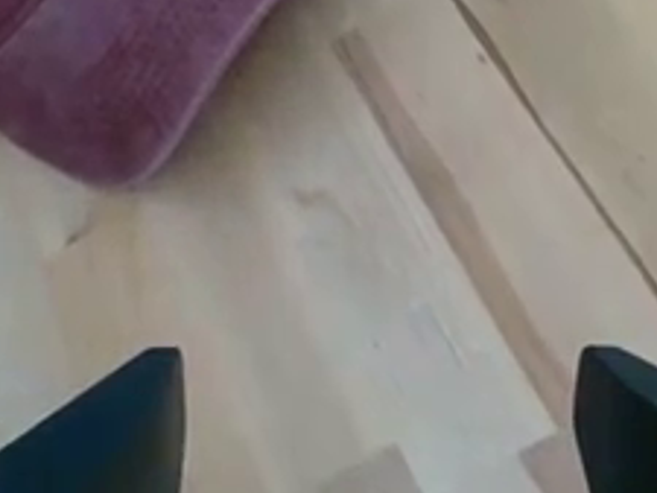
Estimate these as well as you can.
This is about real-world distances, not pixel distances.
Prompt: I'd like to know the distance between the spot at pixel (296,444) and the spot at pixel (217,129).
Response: 11.8 cm

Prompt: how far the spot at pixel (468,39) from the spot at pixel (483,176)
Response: 5.0 cm

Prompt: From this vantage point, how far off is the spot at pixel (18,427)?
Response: 33.5 cm

